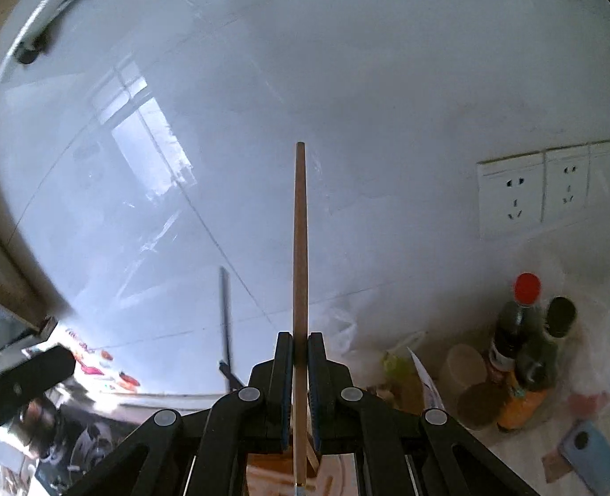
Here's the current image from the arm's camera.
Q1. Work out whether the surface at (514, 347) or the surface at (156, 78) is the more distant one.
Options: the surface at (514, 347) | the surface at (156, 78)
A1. the surface at (514, 347)

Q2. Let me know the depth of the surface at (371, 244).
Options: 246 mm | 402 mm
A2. 246 mm

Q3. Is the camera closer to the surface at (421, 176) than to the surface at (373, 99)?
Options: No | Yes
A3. No

